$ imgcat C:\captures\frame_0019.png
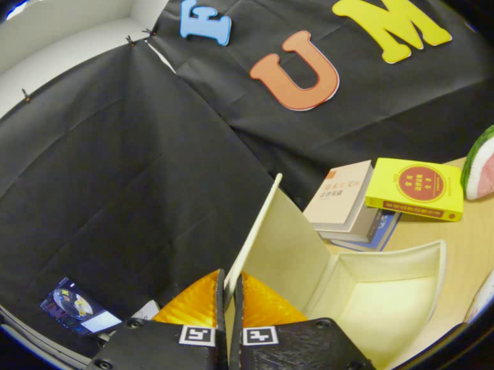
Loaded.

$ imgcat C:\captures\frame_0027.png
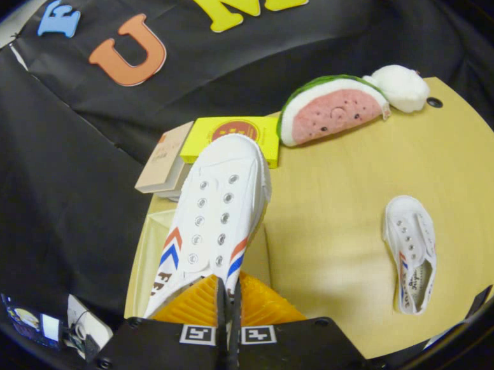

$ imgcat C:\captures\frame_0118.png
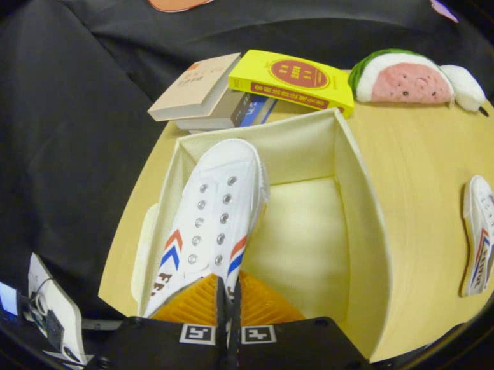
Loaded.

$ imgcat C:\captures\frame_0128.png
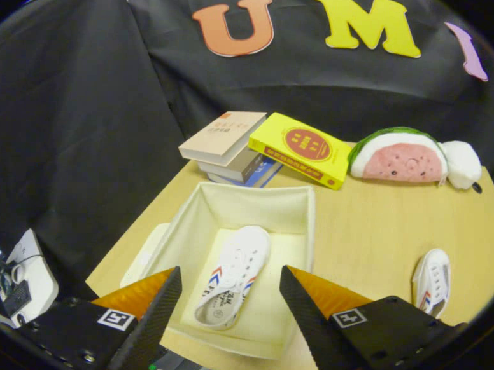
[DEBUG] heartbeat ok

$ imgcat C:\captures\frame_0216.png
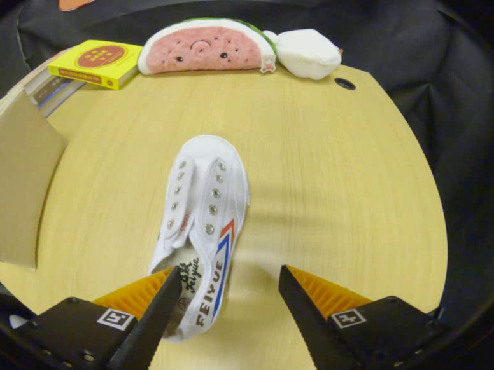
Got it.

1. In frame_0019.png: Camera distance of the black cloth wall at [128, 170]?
75.4 cm
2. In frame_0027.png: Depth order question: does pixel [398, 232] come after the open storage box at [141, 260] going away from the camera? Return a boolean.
False
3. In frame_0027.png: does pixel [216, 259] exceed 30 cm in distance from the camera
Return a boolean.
False
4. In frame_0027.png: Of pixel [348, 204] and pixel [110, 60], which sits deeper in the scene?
Pixel [110, 60]
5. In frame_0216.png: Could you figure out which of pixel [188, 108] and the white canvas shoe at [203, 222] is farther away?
Pixel [188, 108]
